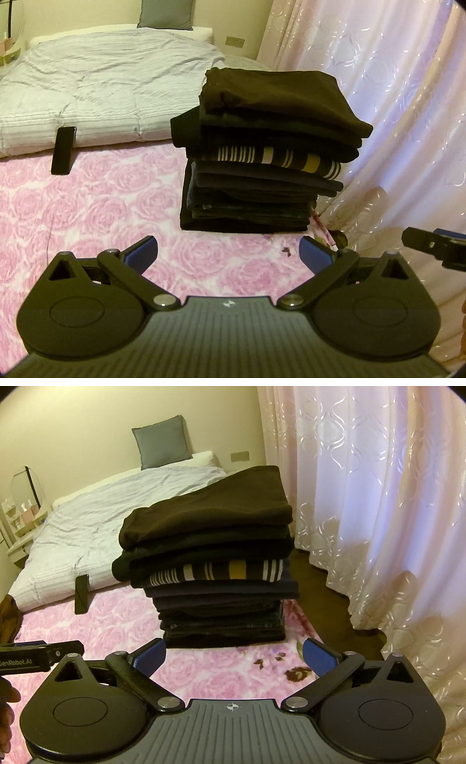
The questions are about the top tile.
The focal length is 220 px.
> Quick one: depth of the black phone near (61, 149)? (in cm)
That's 56 centimetres.
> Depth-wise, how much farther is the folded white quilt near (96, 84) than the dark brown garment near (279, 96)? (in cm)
40 centimetres farther.
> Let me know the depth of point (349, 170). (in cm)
I'd estimate 110 centimetres.
